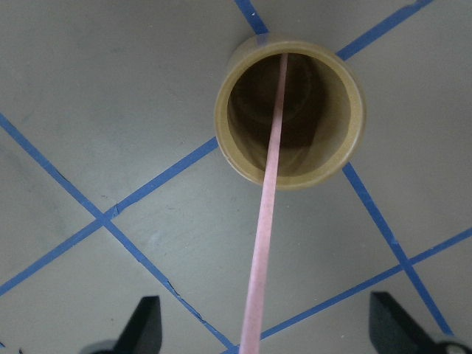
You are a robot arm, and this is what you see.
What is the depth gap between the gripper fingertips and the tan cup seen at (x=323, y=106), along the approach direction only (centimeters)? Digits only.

10.3

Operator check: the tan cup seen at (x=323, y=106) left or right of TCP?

right

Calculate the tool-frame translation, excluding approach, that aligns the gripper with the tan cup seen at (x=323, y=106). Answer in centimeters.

right: 5.1 / up: 9.9

